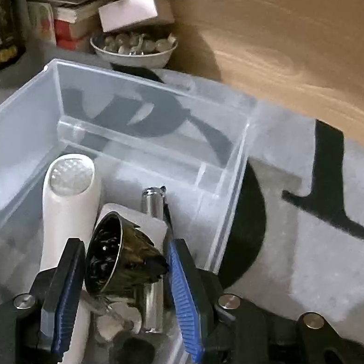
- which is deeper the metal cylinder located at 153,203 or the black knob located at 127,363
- the metal cylinder
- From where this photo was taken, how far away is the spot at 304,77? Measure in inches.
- 13.2 inches
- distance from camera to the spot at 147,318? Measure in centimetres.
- 14.8 centimetres
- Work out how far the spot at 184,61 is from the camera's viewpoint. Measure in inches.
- 15.0 inches
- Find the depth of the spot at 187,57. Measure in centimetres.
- 37.4 centimetres
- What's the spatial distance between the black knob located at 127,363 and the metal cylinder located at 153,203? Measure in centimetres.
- 10.9 centimetres
